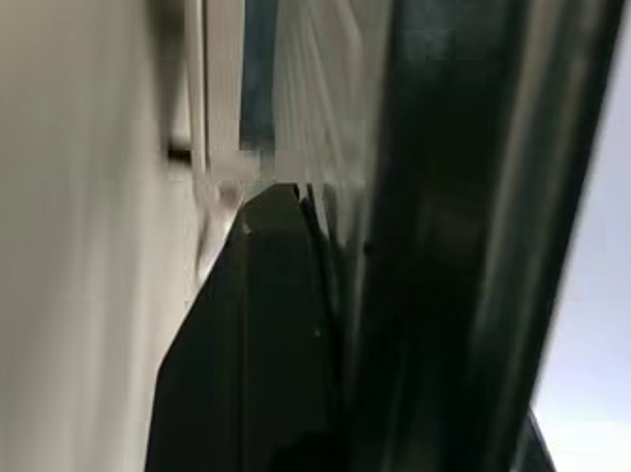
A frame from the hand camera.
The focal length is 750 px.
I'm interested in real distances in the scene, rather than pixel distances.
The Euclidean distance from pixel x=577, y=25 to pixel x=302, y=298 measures 0.032 m.
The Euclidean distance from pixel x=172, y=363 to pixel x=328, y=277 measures 0.016 m.
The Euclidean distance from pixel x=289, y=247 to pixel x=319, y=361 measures 0.013 m.
